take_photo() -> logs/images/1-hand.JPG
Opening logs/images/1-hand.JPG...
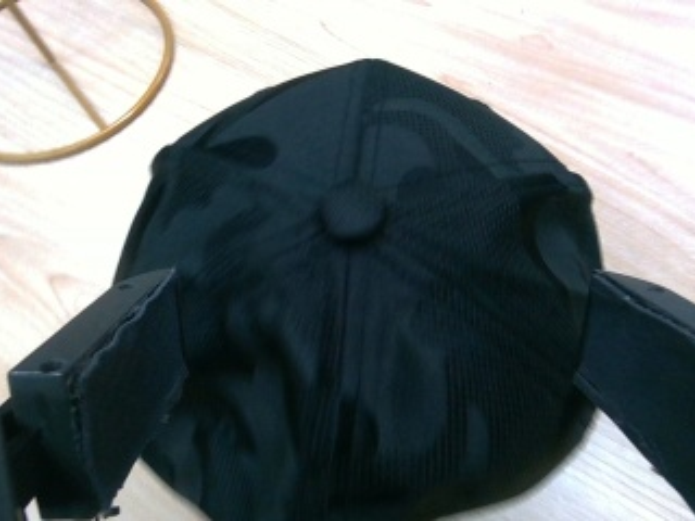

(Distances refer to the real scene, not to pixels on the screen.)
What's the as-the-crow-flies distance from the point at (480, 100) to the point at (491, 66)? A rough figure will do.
About 29mm
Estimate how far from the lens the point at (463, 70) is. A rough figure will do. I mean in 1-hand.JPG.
About 293mm
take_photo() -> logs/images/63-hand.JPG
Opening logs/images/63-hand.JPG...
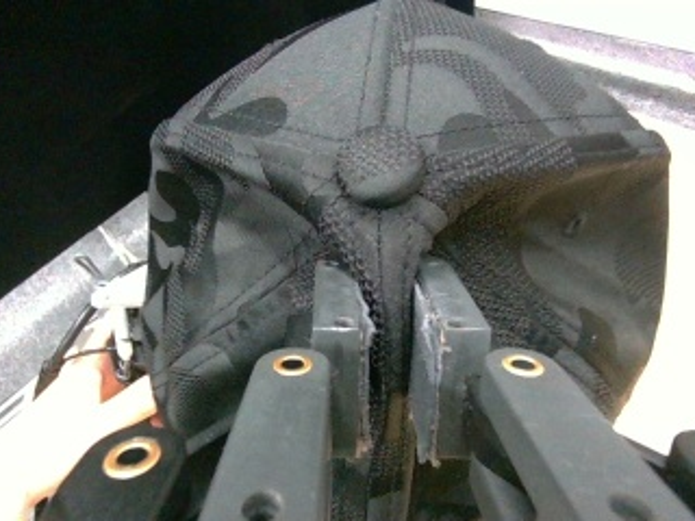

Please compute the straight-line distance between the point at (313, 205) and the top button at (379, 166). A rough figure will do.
About 15mm
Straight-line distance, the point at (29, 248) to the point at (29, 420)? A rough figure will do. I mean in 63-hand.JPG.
About 1186mm
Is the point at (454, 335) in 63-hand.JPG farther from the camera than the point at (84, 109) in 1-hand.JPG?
No
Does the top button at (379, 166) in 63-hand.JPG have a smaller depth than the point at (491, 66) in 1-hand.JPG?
Yes
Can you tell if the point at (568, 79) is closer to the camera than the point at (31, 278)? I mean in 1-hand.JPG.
No
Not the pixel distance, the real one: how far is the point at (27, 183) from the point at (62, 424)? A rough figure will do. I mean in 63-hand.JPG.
About 1118mm
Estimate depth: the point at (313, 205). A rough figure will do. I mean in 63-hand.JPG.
About 95mm
